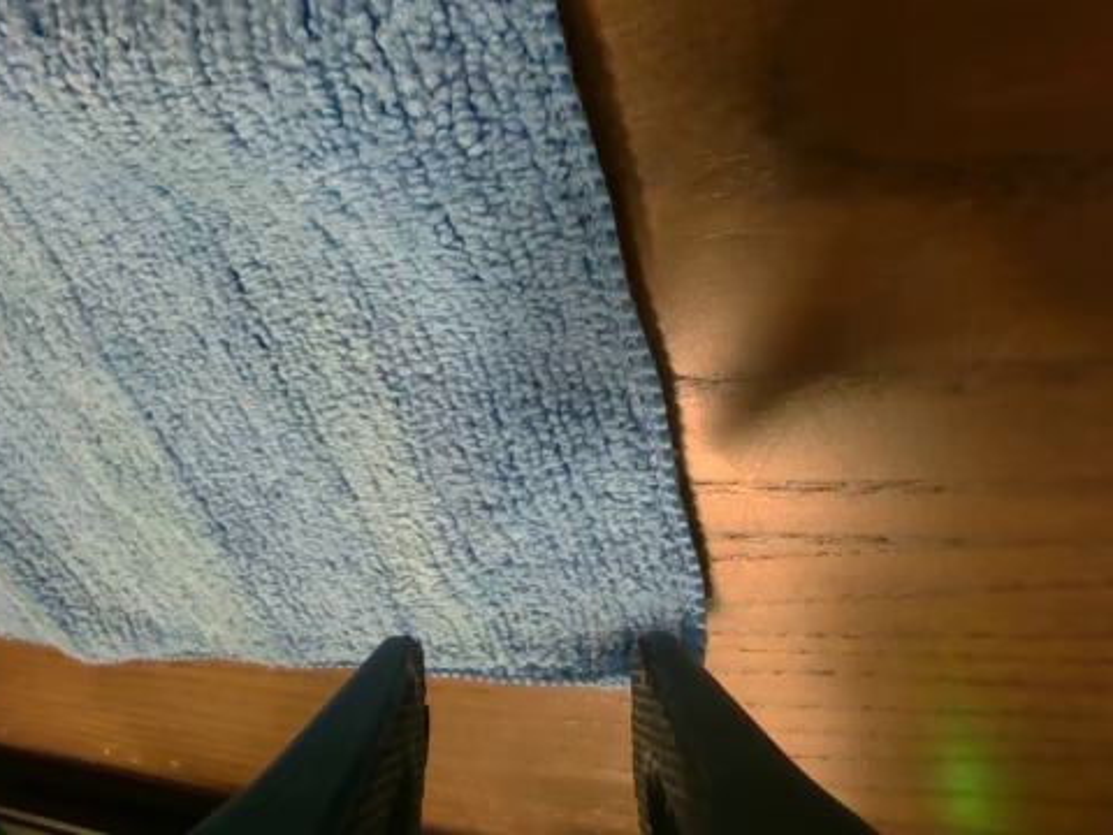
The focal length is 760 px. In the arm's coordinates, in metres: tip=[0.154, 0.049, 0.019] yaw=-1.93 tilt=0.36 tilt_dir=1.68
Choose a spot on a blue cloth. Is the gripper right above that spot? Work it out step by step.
Blue cloth: at (226, 407)
Where the gripper would land: (588, 518)
Gap right in the picture ≈ -0.070 m
Gap up in the picture ≈ 0.006 m
Picture right, in the arm's axes = (cos(yaw), sin(yaw)) = (cos(-1.93), sin(-1.93)) = (-0.352, -0.936)
Picture up, in the arm's axes = (-sin(yaw), cos(yaw)) = (0.936, -0.352)
Move = gap right × picture right + gap up × picture up = -0.070 × (-0.352, -0.936) + 0.006 × (0.936, -0.352) = (0.030, 0.063) m
Goal = tip + move = (0.154, 0.049) + (0.030, 0.063) = (0.184, 0.112) m
Distance to move = √(0.030² + 0.063²) = 0.070 m
Lined up (within 0.02 m)? 0.070 ≥ 0.02, so no
